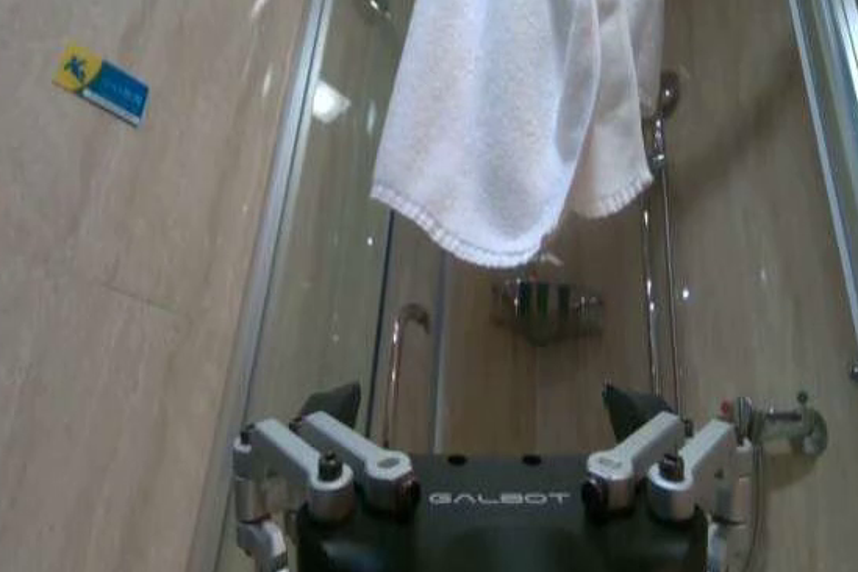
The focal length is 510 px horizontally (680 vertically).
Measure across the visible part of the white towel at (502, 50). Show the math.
True size ≈ 31.4 cm
Opposite edges: (407, 42), (656, 64)
Size in pixels = √((656 - 407)² + (64 - 42)²) = 250 px
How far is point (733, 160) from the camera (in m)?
1.267
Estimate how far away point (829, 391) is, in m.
0.998
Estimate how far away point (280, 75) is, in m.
1.060
